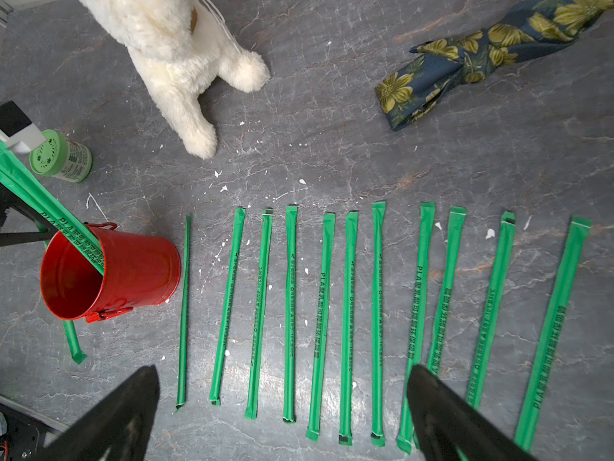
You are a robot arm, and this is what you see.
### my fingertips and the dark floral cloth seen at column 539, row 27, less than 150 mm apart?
no

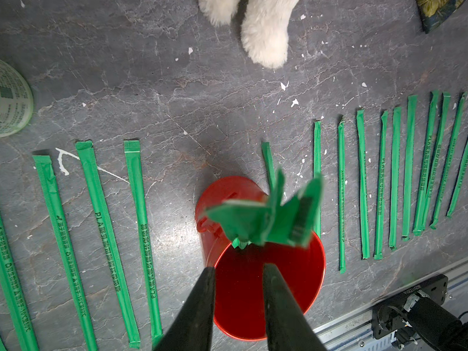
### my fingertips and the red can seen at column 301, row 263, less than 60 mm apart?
no

